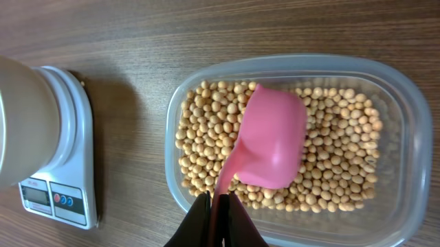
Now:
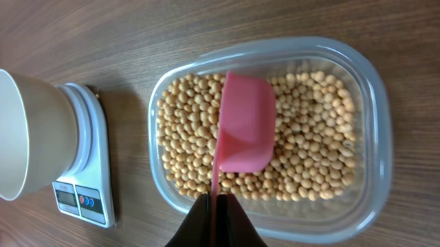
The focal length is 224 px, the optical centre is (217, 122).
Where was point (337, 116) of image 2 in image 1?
[362, 132]
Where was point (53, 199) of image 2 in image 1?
[18, 196]
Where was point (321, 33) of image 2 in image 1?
[343, 48]
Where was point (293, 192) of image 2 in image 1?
[313, 204]
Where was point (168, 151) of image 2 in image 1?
[188, 155]
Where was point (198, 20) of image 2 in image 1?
[212, 17]
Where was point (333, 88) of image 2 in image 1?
[360, 105]
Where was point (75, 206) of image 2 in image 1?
[48, 205]
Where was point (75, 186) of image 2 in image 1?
[49, 183]
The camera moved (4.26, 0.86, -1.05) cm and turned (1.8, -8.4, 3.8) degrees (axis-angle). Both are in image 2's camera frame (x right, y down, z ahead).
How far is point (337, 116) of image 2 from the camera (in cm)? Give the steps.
Match in image 1: (362, 132)
Lens distortion: small
Corrected for the turn = (362, 132) rotated by (-1.8, 8.4, -3.8) degrees = (415, 129)
Parallax in x = 415 - 337 = 78 px
Pixels from centre = 415 - 217 = 198 px
Depth = (focal length * move right - pixels from centre * move ahead) / parallax = (224 * 4.26 - 198 * (-1.05)) / 78 = (954.24 - (-207.9)) / 78 = 1162.14 / 78 = 14.9 cm
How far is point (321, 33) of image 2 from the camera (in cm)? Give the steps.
Match in image 1: (343, 48)
Lens distortion: small
Corrected for the turn = (343, 48) rotated by (-1.8, 8.4, -3.8) degrees = (383, 39)
Parallax in x = 383 - 321 = 62 px
Pixels from centre = 383 - 217 = 166 px
Depth = (focal length * move right - pixels from centre * move ahead) / parallax = (224 * 4.26 - 166 * (-1.05)) / 62 = (954.24 - (-174.3)) / 62 = 1128.54 / 62 = 18.2 cm
